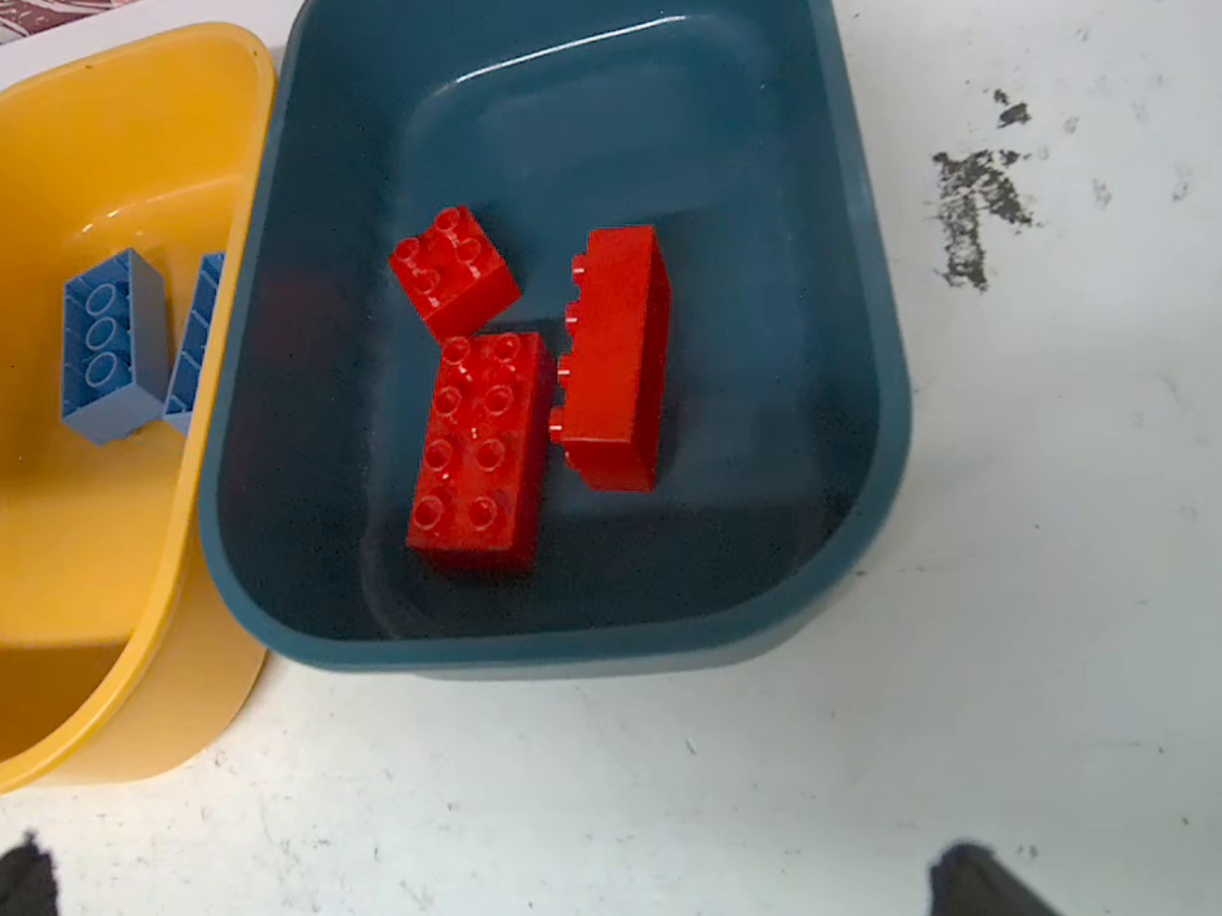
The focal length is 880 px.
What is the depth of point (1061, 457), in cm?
21.6
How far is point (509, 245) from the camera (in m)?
0.302
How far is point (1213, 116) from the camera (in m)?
0.243
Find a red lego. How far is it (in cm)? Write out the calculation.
Position in the image: (607, 424)
Edges: (599, 490), (622, 228)
Size in pixels = √((622 - 599)² + (490 - 228)²) = 263 px
True size ≈ 6.9 cm
Depth = focal length · true size / size in pixels = 880 · 6.9 / 263 = 23.1 cm
